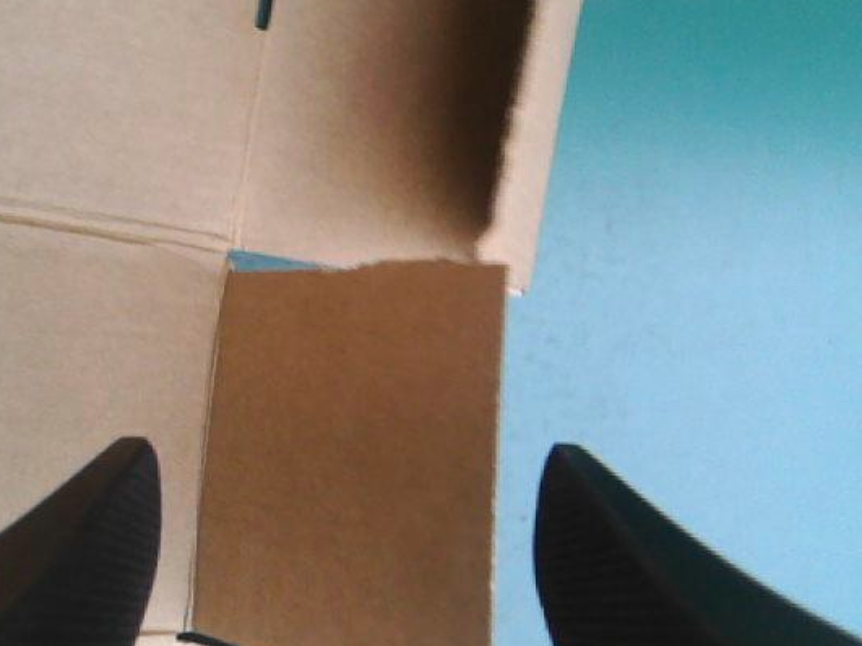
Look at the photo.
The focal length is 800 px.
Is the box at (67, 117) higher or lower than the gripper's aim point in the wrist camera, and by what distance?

Roughly 44 millimeters up.

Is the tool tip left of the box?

Nope

